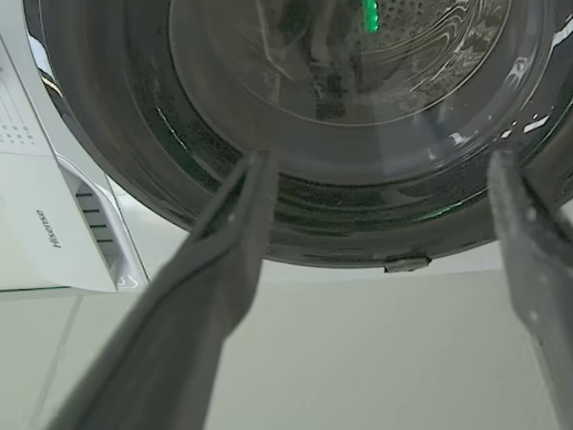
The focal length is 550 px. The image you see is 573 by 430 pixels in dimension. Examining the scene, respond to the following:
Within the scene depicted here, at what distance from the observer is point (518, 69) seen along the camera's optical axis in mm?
442

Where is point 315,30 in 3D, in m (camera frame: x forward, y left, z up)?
(0.455, -0.022, 0.159)

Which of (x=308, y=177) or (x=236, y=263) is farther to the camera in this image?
(x=308, y=177)

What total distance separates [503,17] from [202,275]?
0.424m

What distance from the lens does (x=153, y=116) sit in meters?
0.462

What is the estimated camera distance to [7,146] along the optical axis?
0.538m

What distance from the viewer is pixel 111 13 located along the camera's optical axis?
0.386 meters

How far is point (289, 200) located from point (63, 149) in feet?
0.687

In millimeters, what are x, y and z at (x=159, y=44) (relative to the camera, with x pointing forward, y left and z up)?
(419, 97, 130)

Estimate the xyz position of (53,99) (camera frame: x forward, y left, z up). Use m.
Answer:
(0.443, 0.179, 0.091)

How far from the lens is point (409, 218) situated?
540 mm

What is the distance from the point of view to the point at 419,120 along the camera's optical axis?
51.5 cm

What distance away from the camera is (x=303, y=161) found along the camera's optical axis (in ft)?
1.739

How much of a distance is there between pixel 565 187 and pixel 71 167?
464 mm

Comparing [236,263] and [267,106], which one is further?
[267,106]

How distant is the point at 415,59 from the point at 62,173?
348mm

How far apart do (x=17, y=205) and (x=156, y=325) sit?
570 mm

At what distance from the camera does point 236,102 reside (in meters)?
0.487

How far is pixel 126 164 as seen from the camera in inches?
19.21

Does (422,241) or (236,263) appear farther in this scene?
(422,241)

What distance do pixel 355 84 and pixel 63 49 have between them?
23.9 cm
